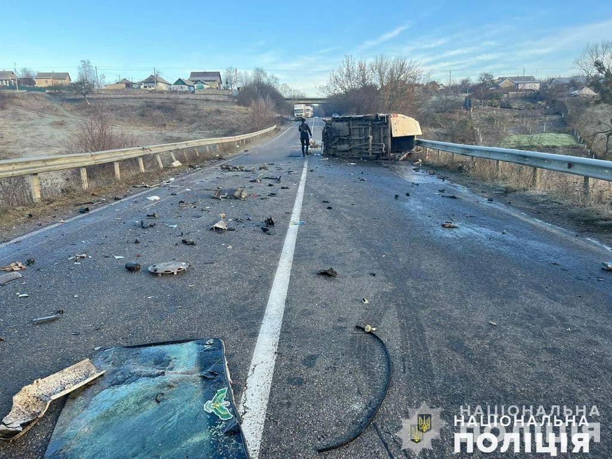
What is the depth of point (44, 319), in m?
3.625
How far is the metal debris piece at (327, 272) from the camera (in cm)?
470.3
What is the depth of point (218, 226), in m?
6.836
